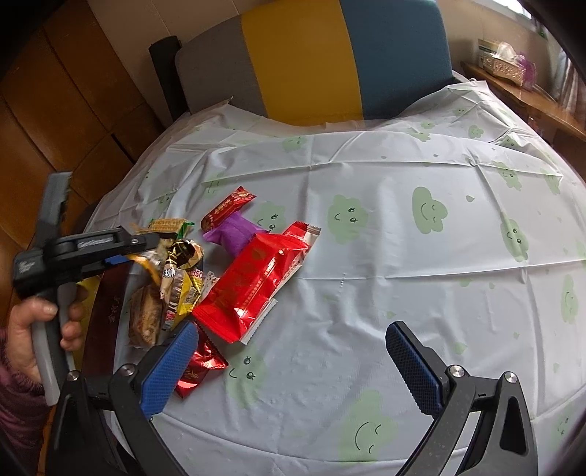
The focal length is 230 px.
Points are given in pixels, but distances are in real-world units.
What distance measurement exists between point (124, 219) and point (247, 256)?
1.296 ft

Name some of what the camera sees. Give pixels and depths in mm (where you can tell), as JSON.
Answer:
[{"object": "wooden shelf", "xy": [531, 99]}, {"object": "large red bag", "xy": [256, 278], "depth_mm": 192}, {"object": "pale tablecloth", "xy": [403, 256], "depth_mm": 199}]

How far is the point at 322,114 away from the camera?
0.721m

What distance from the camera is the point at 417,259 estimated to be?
193 mm

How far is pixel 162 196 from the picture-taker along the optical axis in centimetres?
37.5

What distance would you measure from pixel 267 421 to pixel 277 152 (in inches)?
13.99

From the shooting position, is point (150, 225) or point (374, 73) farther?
point (374, 73)

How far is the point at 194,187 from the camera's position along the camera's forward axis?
352 millimetres

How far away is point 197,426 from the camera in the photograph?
157 millimetres

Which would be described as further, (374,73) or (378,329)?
(374,73)

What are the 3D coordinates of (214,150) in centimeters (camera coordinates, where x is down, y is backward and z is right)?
(-21.4, -40.5, -15.7)

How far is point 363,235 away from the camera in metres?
0.223

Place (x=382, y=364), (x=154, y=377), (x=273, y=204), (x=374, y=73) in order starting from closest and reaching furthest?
(x=154, y=377)
(x=382, y=364)
(x=273, y=204)
(x=374, y=73)

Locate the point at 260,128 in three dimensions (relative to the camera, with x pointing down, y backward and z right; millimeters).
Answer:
(-411, -642, -99)

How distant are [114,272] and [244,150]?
299mm

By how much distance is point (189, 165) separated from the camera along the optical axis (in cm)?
40.9

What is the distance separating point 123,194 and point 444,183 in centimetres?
69.2

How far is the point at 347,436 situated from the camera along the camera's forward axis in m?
0.130
